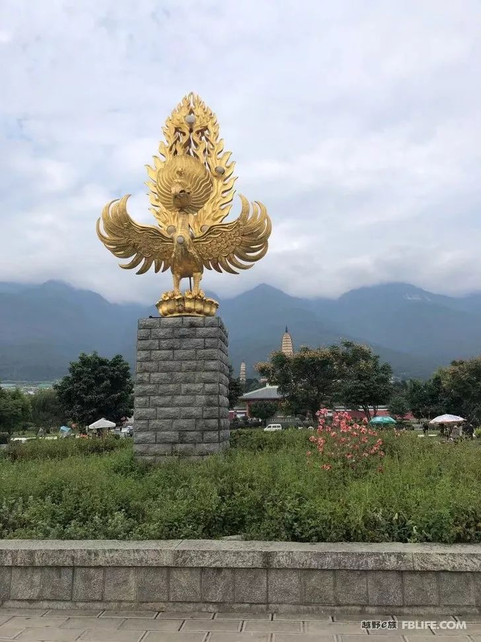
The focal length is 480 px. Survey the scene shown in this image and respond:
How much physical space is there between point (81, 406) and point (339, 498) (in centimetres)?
2554

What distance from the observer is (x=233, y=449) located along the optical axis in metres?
8.87

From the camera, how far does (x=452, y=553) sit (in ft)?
12.1

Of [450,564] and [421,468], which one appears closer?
[450,564]

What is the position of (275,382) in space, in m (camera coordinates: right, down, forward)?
(2.30, 4.00, 31.27)

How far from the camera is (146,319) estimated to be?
902cm

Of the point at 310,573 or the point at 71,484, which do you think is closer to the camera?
the point at 310,573

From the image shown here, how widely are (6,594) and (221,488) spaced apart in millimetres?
2204

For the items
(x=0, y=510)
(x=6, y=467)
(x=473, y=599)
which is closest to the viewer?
(x=473, y=599)

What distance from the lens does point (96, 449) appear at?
32.3 ft

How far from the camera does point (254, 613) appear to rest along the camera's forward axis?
3.69 m

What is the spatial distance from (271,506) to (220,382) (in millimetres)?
4329

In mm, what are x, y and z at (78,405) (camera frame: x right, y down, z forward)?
(-9393, 4897, 27844)

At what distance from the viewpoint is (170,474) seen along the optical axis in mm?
6449

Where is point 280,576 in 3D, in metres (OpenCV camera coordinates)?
(0.31, 2.00, 3.76)

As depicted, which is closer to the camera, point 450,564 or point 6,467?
point 450,564

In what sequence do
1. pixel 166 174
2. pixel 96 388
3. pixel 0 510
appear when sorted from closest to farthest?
pixel 0 510, pixel 166 174, pixel 96 388

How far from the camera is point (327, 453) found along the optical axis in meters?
6.69

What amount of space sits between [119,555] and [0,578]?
1.05 m

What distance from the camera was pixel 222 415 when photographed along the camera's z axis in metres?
8.78

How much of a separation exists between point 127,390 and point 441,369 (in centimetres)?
2153

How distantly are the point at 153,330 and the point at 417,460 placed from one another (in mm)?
4983

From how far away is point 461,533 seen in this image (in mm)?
4023
